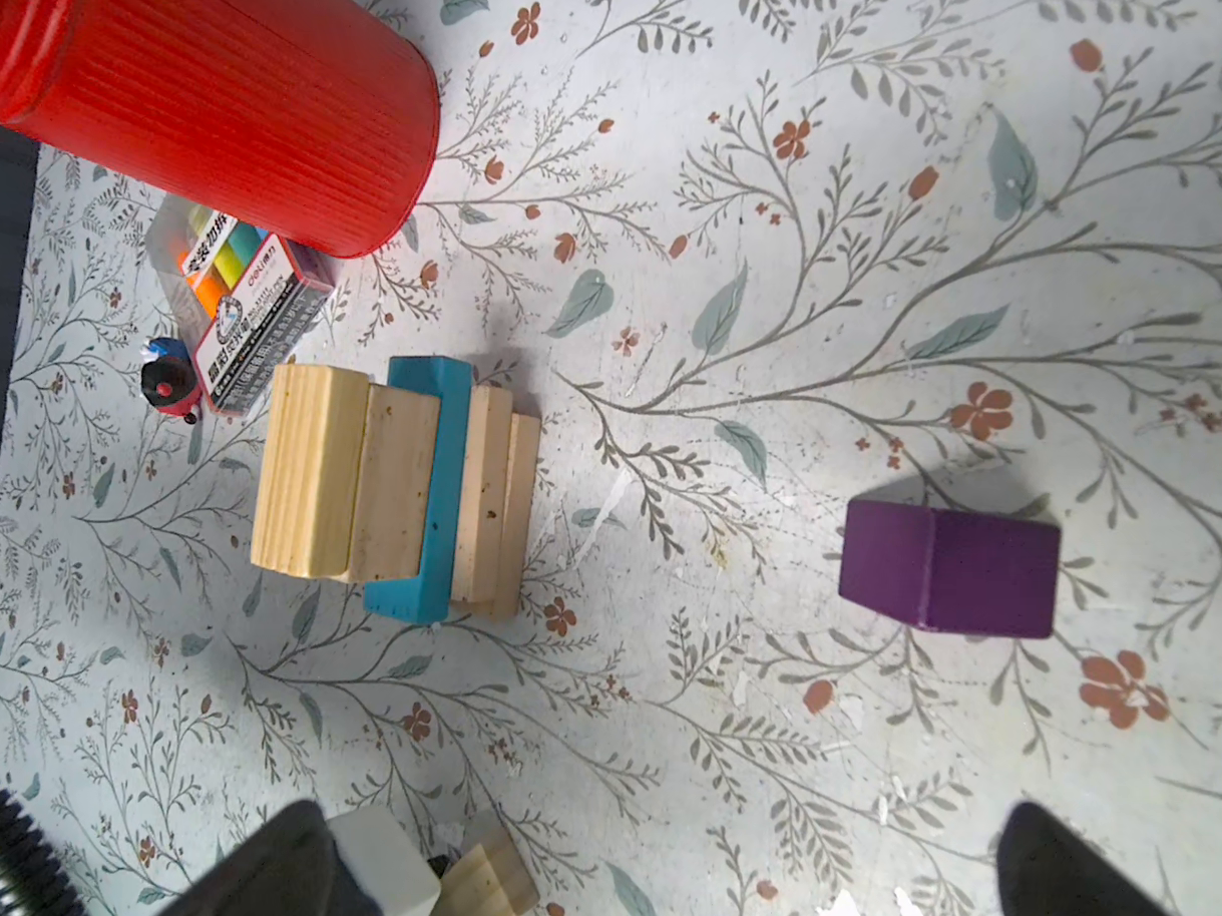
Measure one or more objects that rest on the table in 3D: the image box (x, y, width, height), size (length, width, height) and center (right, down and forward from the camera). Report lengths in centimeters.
1. purple block: [839, 499, 222, 139], [5.5, 2.9, 3.0], [8.9, 2.8, 17.6] cm

